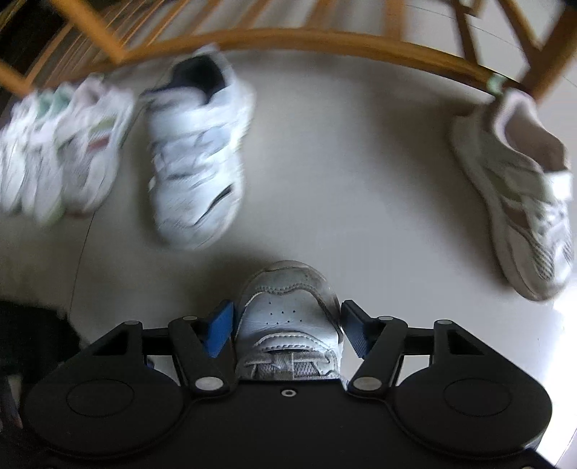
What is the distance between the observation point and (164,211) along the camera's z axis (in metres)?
0.170

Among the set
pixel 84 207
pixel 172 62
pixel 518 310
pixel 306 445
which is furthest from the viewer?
pixel 172 62

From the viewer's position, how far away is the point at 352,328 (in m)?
0.117

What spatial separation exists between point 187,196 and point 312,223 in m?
0.090

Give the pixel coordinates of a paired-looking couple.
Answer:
(54, 151)

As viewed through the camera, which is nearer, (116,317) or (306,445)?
(306,445)

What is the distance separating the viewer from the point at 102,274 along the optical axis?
23.0 cm

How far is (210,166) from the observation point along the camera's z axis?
16.2 centimetres

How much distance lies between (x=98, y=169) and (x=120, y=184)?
0.144ft

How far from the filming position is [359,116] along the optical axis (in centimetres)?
20.2

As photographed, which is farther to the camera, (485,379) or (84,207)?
(84,207)

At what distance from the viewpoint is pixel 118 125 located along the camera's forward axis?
0.207 m

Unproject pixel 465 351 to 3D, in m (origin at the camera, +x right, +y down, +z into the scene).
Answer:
(0.057, 0.035, 0.070)

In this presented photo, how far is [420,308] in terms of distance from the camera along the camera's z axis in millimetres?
172

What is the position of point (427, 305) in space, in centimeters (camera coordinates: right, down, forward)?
(9.7, 4.4, 17.1)

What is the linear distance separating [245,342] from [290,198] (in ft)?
0.380

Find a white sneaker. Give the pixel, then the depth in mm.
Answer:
(289, 310), 128 mm

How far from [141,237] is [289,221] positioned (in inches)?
5.57

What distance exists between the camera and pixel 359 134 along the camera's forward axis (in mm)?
200
